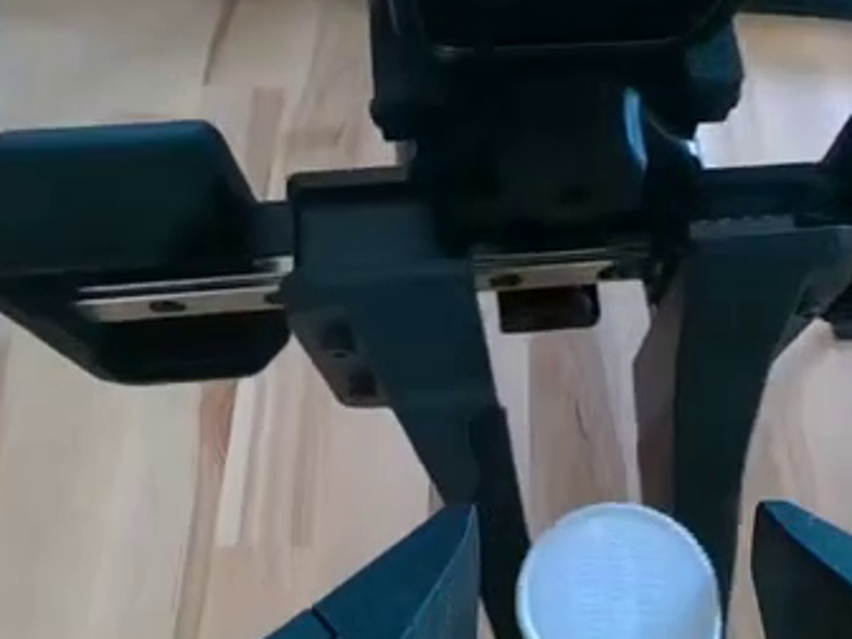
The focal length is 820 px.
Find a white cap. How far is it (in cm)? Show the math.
Pixel: (617, 579)
Opposite edges: (518, 608), (718, 608)
Apparent size = 718 − 518 = 200 px
True size ≈ 2.5 cm
Distance = focal length × true size ÷ apparent size = 820 × 2.5 ÷ 200 = 10.2 cm
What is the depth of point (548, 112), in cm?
13.1
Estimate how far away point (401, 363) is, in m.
0.13
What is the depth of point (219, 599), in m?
0.33
